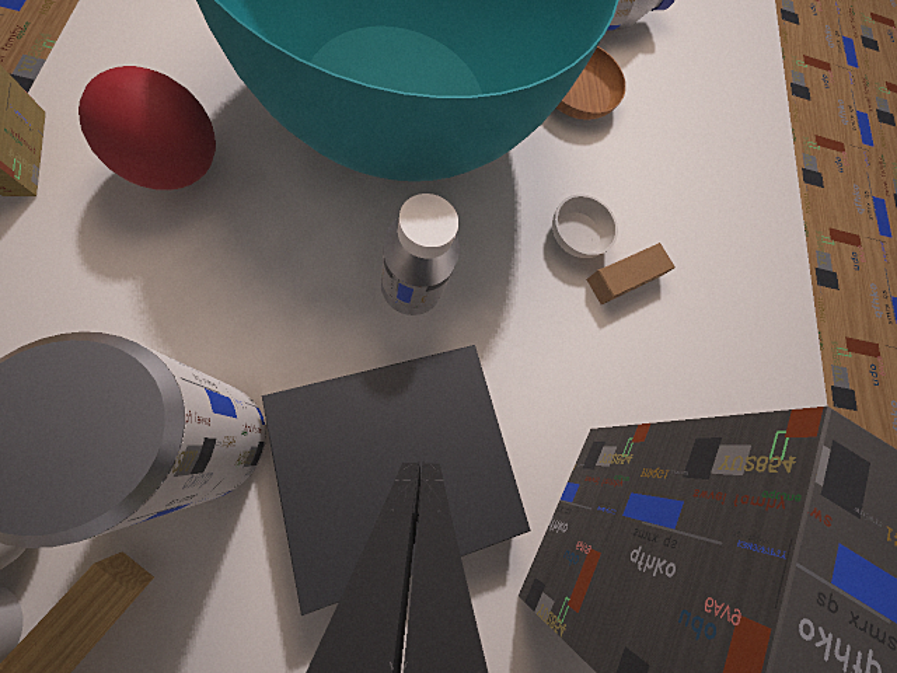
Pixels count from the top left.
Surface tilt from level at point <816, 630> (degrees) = 0
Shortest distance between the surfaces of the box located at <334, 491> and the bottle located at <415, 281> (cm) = 3
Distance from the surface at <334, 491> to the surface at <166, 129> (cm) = 22
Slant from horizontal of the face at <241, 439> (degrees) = 90
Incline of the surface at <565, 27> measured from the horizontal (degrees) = 76
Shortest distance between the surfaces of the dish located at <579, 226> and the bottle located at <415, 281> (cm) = 9
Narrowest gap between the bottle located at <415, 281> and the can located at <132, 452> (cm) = 10
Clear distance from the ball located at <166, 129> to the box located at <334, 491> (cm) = 14
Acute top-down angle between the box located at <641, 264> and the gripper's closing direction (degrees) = 28
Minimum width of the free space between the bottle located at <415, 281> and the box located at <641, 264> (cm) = 11
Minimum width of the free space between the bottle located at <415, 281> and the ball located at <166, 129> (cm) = 12
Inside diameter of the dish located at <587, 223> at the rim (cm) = 5
